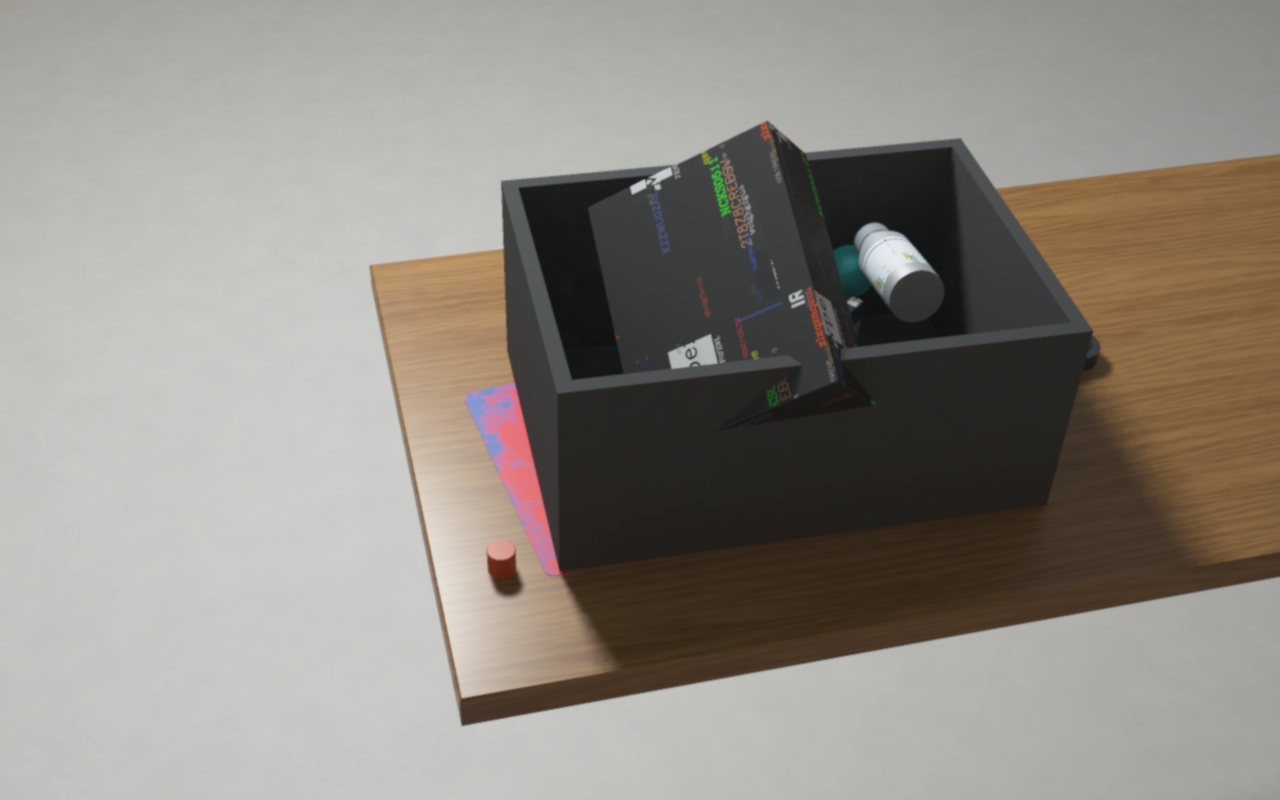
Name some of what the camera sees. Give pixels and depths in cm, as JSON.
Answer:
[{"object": "box", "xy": [731, 274], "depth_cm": 111.8}, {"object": "bottle", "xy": [898, 273], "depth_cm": 119.0}]

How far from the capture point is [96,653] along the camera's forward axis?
1.994 m

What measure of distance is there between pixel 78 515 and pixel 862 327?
1271 millimetres

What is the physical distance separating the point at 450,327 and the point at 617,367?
0.155 meters

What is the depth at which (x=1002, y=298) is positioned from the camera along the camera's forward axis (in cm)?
122.8

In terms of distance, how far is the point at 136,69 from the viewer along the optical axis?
122.42 inches

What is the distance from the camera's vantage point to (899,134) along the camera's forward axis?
299.8 cm

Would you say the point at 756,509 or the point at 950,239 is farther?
the point at 950,239

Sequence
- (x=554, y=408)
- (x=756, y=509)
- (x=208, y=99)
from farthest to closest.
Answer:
(x=208, y=99)
(x=756, y=509)
(x=554, y=408)

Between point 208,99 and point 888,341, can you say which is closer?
point 888,341

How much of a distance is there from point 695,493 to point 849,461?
0.114 meters

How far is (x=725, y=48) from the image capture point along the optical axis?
3237 mm

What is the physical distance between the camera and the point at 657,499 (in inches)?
44.37

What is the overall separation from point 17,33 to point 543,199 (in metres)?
2.368

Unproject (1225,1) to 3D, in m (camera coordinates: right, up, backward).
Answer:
(1.276, 0.868, -3.457)

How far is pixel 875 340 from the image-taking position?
4.478 ft

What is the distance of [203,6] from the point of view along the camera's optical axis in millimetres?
3317

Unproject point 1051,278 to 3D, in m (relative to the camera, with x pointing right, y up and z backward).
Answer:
(0.300, 0.089, -1.156)
